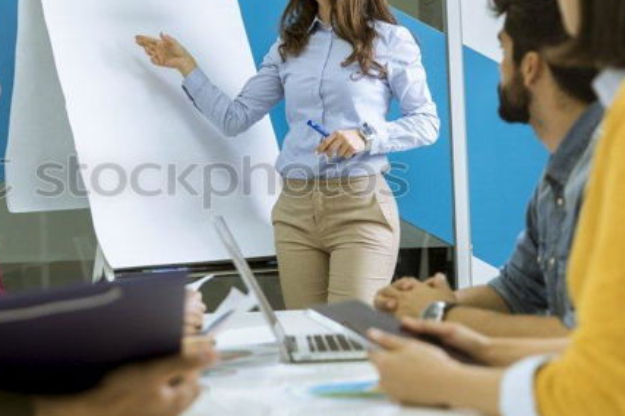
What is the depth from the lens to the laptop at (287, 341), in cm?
177.8
